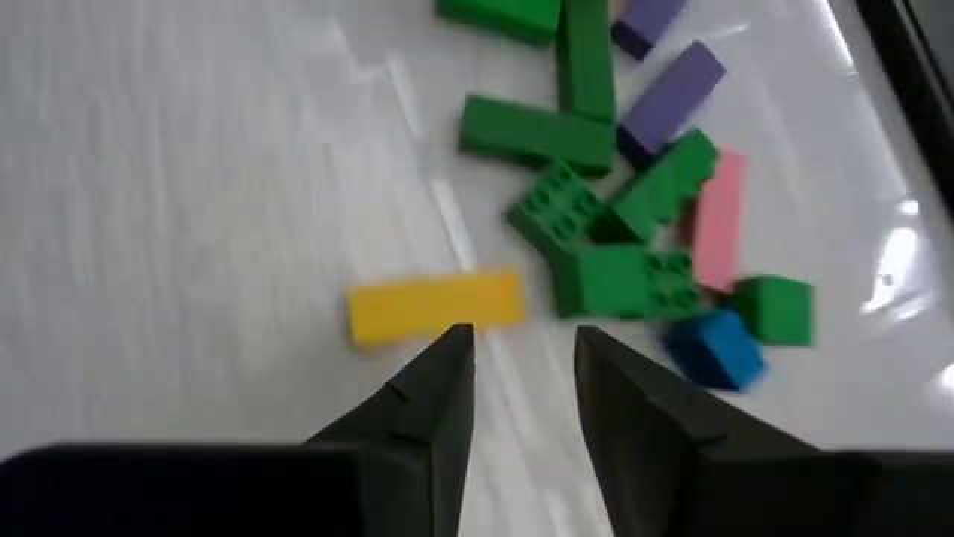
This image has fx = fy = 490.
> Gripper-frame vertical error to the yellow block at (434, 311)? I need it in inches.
1.3 in down.
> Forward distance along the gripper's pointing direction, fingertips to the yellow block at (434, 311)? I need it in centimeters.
8.8 cm.
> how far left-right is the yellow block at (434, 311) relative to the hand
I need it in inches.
1.1 in to the left.
